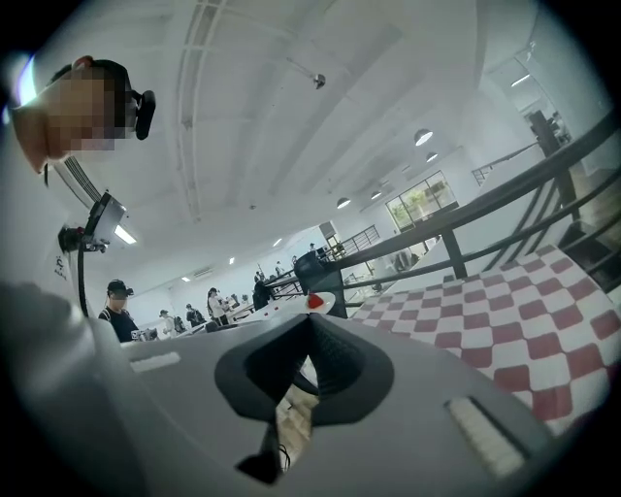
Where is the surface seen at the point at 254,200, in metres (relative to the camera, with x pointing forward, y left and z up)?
(4.541, 1.836, 1.487)

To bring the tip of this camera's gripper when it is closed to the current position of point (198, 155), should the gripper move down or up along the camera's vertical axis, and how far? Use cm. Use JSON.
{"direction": "up", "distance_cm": 179.7}

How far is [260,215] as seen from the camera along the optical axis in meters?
4.74

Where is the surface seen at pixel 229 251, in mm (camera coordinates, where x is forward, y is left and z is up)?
(4468, 2664, -201)

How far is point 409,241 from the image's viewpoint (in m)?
0.72

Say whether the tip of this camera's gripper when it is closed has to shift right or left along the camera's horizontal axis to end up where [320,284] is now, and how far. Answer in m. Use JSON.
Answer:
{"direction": "right", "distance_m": 0.086}

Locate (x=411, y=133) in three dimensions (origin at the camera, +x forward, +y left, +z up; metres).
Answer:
(3.733, -3.482, 3.871)

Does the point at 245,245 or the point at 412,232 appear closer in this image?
the point at 412,232

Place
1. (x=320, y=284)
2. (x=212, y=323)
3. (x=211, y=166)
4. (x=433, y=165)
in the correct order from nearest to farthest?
1. (x=212, y=323)
2. (x=320, y=284)
3. (x=211, y=166)
4. (x=433, y=165)

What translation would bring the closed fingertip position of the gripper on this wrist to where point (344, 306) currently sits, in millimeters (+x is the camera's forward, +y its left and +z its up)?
(875, -248, -375)

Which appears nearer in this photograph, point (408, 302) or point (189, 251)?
point (408, 302)

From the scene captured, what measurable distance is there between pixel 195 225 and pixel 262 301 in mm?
3227

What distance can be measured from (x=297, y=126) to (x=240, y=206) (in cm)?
288.2

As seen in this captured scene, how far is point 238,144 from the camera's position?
249.0cm

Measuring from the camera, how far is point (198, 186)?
104.82 inches

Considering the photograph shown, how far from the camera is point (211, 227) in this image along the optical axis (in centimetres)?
400.2

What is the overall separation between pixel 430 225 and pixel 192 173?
3.55 m

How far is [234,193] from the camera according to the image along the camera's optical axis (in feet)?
12.41

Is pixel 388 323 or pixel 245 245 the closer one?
pixel 388 323

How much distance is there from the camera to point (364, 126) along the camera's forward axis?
10.882ft

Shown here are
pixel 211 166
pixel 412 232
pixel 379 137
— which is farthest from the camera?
pixel 379 137

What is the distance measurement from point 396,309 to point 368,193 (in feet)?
21.85

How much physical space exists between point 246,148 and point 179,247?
3507 mm

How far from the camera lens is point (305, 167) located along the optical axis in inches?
165.04

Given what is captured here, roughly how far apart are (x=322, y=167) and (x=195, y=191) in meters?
3.73

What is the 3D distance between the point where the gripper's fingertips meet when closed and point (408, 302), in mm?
765

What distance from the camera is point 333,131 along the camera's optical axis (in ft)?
10.59
